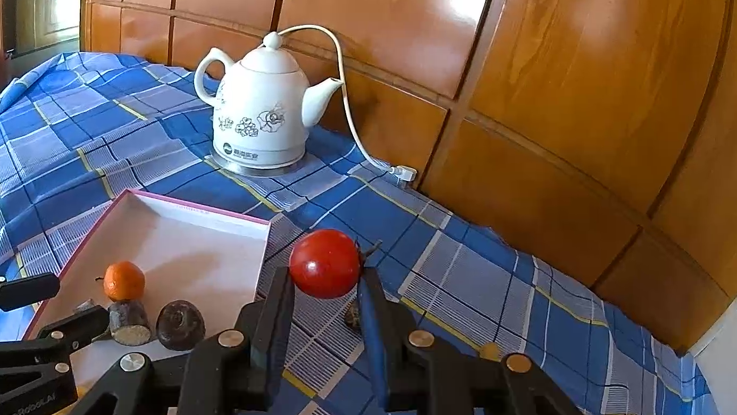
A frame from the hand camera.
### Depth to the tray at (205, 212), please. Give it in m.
Approx. 0.352 metres

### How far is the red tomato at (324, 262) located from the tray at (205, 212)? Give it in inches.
Approx. 10.9 inches

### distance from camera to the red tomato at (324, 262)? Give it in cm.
Approx. 10.9 centimetres

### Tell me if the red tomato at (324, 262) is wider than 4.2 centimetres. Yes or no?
No

